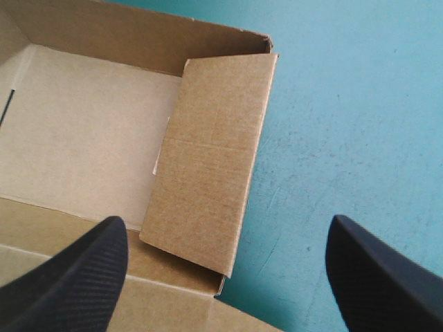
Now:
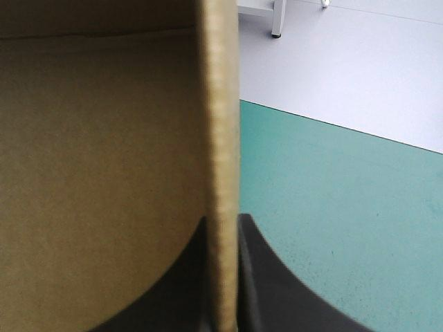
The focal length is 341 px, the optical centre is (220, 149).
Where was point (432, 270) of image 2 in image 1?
out of view
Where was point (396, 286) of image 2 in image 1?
[408, 128]
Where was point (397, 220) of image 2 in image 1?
[419, 54]
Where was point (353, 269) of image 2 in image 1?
[361, 113]
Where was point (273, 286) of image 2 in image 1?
on the gripper
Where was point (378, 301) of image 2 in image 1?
[385, 146]
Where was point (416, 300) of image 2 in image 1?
[428, 142]
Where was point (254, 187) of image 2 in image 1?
[246, 20]
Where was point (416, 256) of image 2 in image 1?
[435, 94]
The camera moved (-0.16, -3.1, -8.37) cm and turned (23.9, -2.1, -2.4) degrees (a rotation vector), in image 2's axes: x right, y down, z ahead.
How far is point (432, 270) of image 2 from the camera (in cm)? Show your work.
Same point in image 1: out of view, so can't triangulate
Depth by eye ≈ 44.0 cm
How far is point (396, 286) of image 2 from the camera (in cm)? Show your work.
Same point in image 1: (408, 128)
Lens distortion: small
With the camera's turn undone = (408, 128) rotated by (-23.9, 2.1, 2.4) degrees = (437, 286)
Parallax in x = 437 − 396 = 41 px
Pixels from centre = 437 − 220 = 217 px
Depth = (focal length × move right − pixels from centre × move ahead) / parallax = (341 × (-0.16) − 217 × (-8.37)) / 41 = (-54.56 − (-1816.29)) / 41 = 1761.73 / 41 = 43.0 cm
